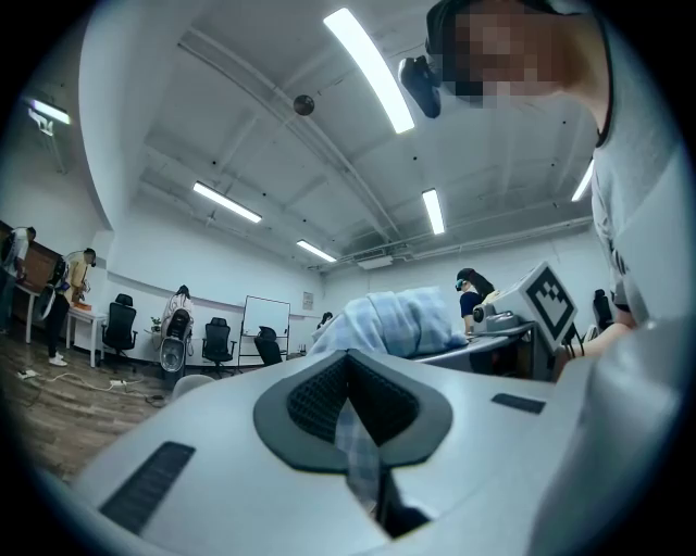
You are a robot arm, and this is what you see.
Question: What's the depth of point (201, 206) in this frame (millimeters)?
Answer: About 2533 millimeters.

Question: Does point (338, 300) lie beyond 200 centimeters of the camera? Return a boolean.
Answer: True

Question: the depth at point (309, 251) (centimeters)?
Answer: About 467.2 centimeters.

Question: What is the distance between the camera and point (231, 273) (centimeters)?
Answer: About 326.3 centimeters.

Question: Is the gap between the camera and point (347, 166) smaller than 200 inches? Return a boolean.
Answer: True

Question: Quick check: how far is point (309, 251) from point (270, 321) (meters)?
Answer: About 2.222 meters.

